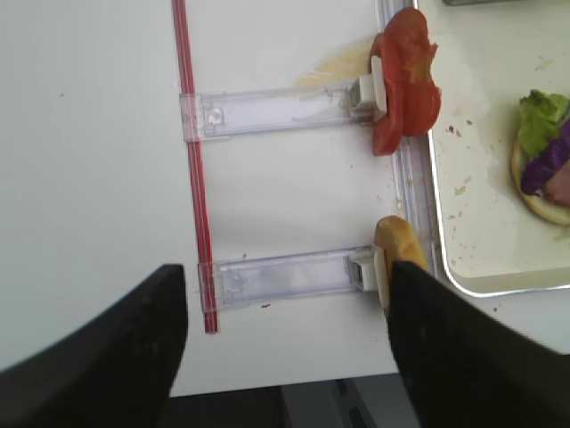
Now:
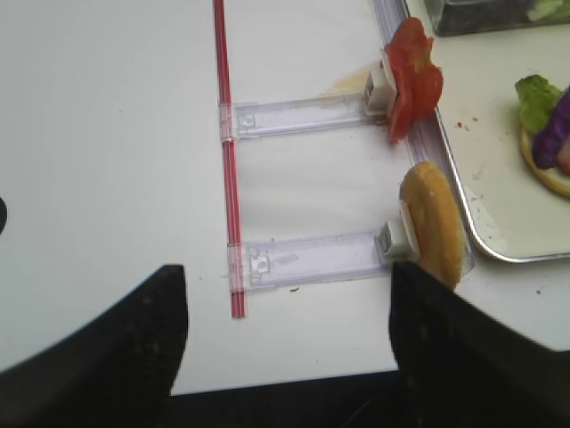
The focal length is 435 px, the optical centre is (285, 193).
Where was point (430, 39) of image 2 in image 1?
[434, 46]
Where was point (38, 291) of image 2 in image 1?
[11, 307]
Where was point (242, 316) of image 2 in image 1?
[215, 330]
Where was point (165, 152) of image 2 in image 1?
[123, 153]
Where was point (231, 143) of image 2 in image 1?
[196, 143]
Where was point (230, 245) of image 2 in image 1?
[200, 264]
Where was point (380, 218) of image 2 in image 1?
[356, 236]
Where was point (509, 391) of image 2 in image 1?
on the gripper
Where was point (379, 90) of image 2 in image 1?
[367, 104]
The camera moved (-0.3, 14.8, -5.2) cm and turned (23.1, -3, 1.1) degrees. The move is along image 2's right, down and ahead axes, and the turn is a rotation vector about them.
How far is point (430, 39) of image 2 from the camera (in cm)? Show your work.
Same point in image 1: (434, 46)
Lens distortion: small
With the camera's turn undone = (434, 46) rotated by (-23.1, 3, -1.1) degrees = (451, 223)
Disparity in y = 223 − 39 = 184 px
Pixels from centre = 223 − 193 = 30 px
Depth = (focal length × move down − pixels from centre × move ahead) / disparity = (435 × 14.8 − 30 × (-5.2)) / 184 = (6438 − (-156)) / 184 = 6594 / 184 = 35.8 cm
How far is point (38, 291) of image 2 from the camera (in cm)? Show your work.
Same point in image 1: (11, 307)
Lens distortion: small
With the camera's turn undone = (11, 307) rotated by (-23.1, 3, -1.1) degrees = (-9, 528)
Disparity in y = 528 − 291 = 237 px
Pixels from centre = 528 − 193 = 335 px
Depth = (focal length × move down − pixels from centre × move ahead) / disparity = (435 × 14.8 − 335 × (-5.2)) / 237 = (6438 − (-1742)) / 237 = 8180 / 237 = 34.5 cm
